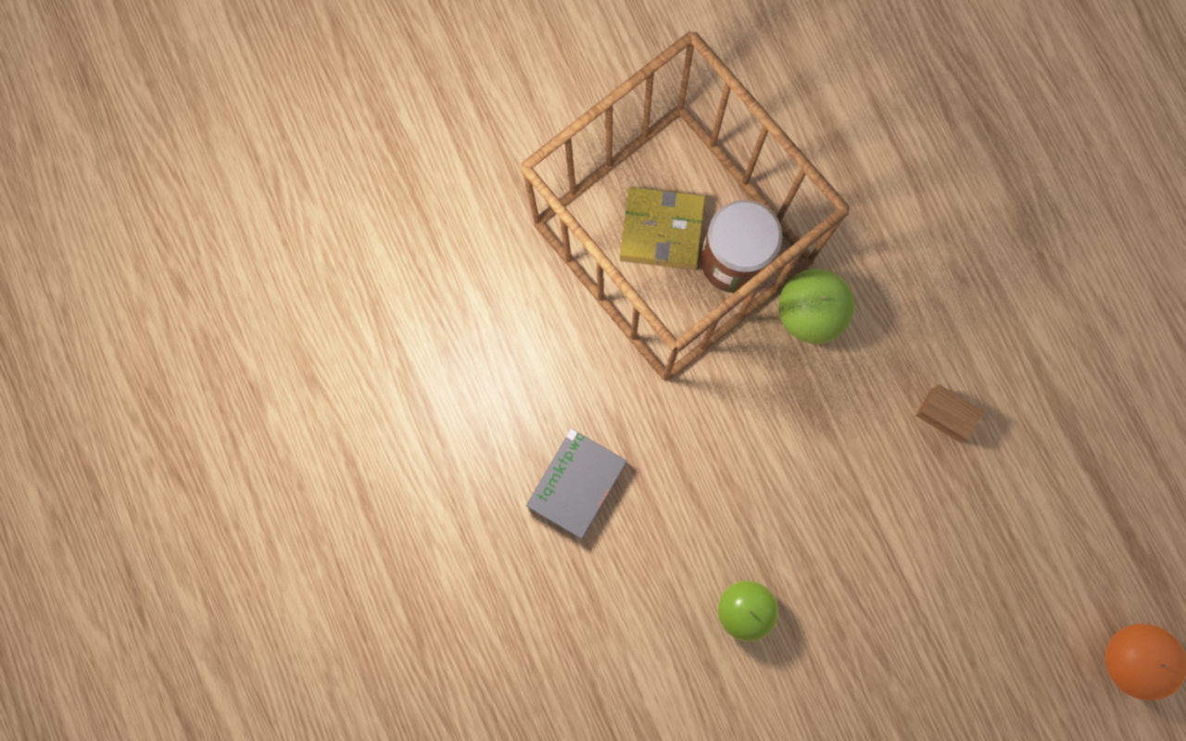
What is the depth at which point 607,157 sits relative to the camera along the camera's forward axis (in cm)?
127.2

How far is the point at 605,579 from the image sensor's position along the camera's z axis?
124.8 centimetres

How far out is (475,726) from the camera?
1.228 m

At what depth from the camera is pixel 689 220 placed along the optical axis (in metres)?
1.274

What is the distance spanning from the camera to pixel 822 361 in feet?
4.192

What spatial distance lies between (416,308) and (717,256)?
0.336 metres

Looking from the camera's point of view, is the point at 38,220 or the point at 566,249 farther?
the point at 38,220

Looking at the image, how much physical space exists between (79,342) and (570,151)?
582 mm

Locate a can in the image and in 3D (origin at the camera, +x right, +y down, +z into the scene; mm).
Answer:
(739,244), at (146, -126, 1185)

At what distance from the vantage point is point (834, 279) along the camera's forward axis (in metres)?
1.226

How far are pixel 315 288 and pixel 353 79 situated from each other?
0.241 metres

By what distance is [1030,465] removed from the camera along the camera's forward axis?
49.55 inches

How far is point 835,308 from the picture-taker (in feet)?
3.985

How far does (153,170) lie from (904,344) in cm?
84.4

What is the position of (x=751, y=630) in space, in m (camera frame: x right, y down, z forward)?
(0.158, 0.259, 1.187)

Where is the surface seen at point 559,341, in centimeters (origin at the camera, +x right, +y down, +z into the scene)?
(-3.6, -3.1, 128.5)
